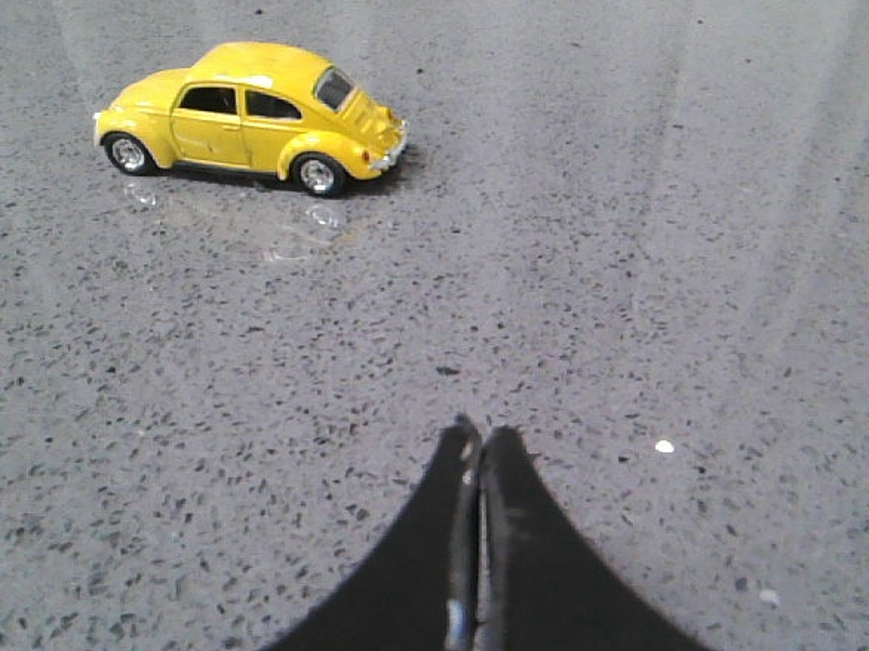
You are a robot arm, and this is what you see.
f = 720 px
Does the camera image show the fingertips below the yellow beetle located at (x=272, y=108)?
yes
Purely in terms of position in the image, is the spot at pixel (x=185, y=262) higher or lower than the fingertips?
higher
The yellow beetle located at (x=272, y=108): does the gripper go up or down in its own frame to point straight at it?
up
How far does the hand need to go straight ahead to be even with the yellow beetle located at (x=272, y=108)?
15.3 cm
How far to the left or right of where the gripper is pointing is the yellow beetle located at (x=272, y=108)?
6.9 cm to the left
